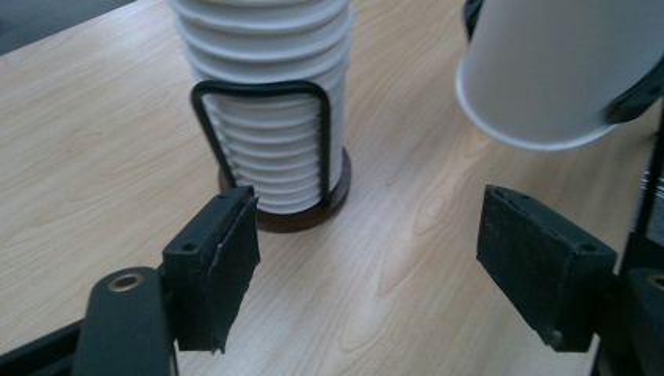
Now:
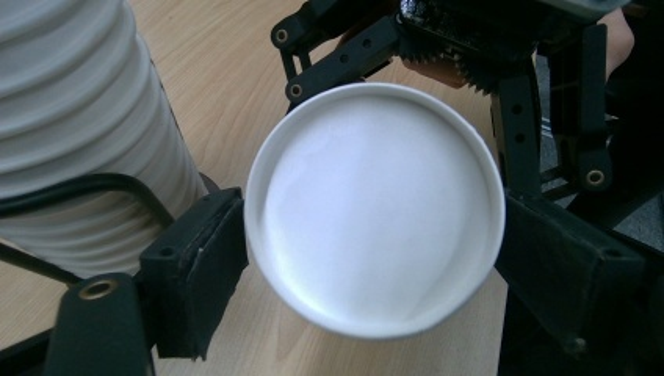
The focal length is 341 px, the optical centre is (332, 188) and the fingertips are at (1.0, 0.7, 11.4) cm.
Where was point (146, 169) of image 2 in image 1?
[332, 90]
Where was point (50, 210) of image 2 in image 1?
[260, 101]
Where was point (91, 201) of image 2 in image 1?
[293, 102]
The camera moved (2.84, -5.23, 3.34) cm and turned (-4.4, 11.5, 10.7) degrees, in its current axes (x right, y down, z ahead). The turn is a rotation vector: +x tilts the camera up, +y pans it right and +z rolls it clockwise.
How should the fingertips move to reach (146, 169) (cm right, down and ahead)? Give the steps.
In image 1: (332, 90)
Lens distortion: small
Corrected for the turn = (332, 90) rotated by (4.4, -11.5, -10.7) degrees = (240, 66)
Shift in y = 66 - 169 = -103 px
Pixels from centre = 66 - 188 = -122 px
Depth = (focal length * move down - pixels from centre * move ahead) / shift = (341 * (-5.23) - (-122) * 3.34) / (-103) = (-1783.43 - (-407.48)) / (-103) = -1375.95 / (-103) = 13.4 cm
Right of the camera = (x - centre x) * depth / focal length = (146 - 332) * 13.4 / 341 = -7.3 cm
Down from the camera = (y - centre y) * depth / focal length = (169 - 188) * 13.4 / 341 = -0.7 cm
From the fingertips = (right, down, depth) - fingertips = (-7.3, -0.7, 13.4) - (1.0, 0.7, 11.4) = (-8.3, -1.4, 2.0) cm
If I closed now, would that point be between the fingertips? no
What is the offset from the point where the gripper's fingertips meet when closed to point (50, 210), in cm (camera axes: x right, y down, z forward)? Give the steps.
In image 1: (260, 101)
Lens distortion: small
Corrected for the turn = (260, 101) rotated by (4.4, -11.5, -10.7) degrees = (163, 88)
Shift in y = 88 - 210 = -122 px
Pixels from centre = 88 - 188 = -100 px
Depth = (focal length * move down - pixels from centre * move ahead) / shift = (341 * (-5.23) - (-100) * 3.34) / (-122) = (-1783.43 - (-334)) / (-122) = -1449.43 / (-122) = 11.9 cm
Right of the camera = (x - centre x) * depth / focal length = (50 - 332) * 11.9 / 341 = -9.8 cm
Down from the camera = (y - centre y) * depth / focal length = (210 - 188) * 11.9 / 341 = 0.8 cm
From the fingertips = (right, down, depth) - fingertips = (-9.8, 0.8, 11.9) - (1.0, 0.7, 11.4) = (-10.8, 0.1, 0.5) cm
If I closed now, would that point be between the fingertips? no
